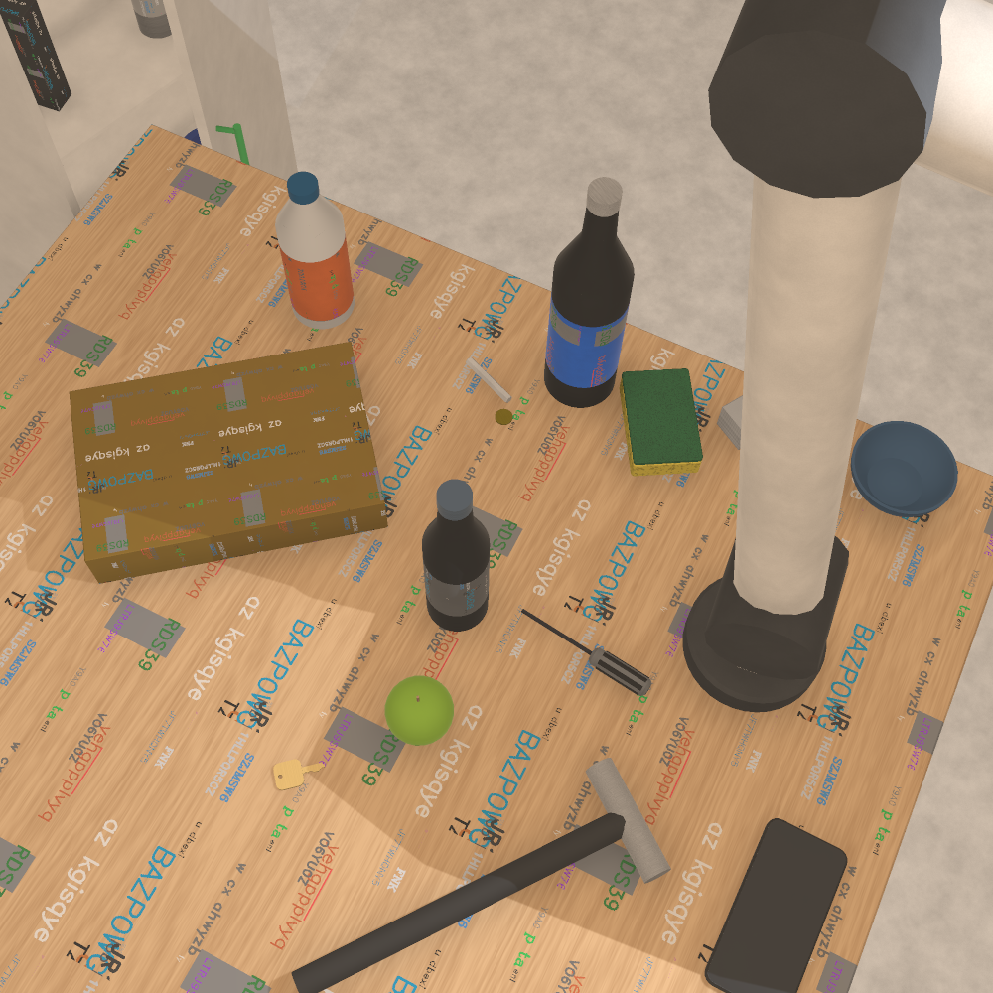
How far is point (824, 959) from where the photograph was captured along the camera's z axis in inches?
44.28

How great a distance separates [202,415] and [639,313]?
4.441 feet

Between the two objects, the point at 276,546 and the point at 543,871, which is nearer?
the point at 543,871

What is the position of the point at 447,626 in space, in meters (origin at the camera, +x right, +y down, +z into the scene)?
(-0.047, 0.124, 1.247)

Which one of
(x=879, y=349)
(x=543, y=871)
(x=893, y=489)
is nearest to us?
(x=543, y=871)

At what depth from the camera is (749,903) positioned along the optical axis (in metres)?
1.14

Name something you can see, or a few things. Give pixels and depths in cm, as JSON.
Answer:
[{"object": "bottle", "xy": [456, 560], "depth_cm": 112.1}, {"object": "bowl", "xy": [904, 469], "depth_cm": 134.0}]

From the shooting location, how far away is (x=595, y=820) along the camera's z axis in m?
1.16

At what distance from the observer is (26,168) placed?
4.717 feet

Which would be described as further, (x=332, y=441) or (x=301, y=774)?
(x=332, y=441)

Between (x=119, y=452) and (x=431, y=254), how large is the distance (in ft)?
1.36

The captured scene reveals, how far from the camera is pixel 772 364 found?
795 millimetres

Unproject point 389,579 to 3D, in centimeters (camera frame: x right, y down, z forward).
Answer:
(-10.5, 8.1, 127.9)

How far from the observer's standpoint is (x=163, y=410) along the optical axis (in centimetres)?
129.8

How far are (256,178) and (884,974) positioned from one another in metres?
1.46

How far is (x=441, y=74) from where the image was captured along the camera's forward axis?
276.3cm

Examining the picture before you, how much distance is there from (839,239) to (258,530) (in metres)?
0.72

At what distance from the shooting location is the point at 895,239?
8.479 feet
